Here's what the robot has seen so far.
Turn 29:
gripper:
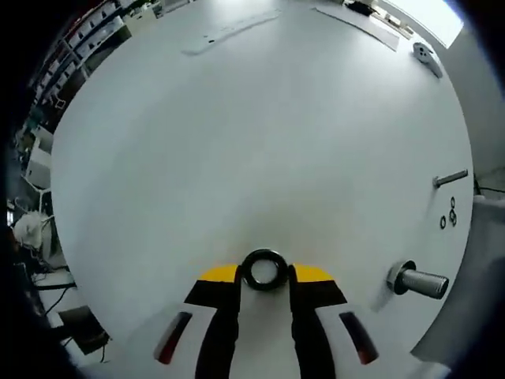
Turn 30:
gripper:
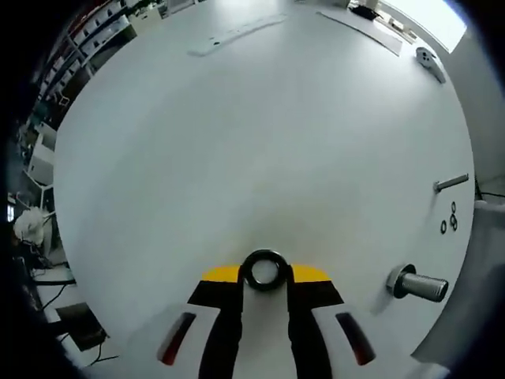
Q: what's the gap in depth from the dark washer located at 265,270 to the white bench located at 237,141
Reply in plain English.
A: 2.3 cm farther.
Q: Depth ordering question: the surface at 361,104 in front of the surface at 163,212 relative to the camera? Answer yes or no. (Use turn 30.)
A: no
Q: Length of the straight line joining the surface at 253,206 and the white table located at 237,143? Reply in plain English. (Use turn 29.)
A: ~5.7 cm
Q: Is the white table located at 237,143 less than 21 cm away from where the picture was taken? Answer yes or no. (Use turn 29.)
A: yes
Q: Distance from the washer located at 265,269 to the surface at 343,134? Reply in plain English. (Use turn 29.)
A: The distance is about 14.2 cm.
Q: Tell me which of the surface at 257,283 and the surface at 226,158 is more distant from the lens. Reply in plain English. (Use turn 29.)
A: the surface at 226,158
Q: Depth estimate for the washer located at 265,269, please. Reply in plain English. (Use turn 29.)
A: Approximately 12.0 cm.
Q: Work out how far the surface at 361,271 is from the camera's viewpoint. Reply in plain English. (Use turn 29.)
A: It's roughly 11.6 cm from the lens.
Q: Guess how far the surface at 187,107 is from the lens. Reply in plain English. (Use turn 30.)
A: Its depth is about 15.8 cm.
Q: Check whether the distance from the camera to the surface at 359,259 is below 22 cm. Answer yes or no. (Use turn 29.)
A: yes
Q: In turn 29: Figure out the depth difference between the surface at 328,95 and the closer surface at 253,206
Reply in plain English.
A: It's 2.2 cm deeper.
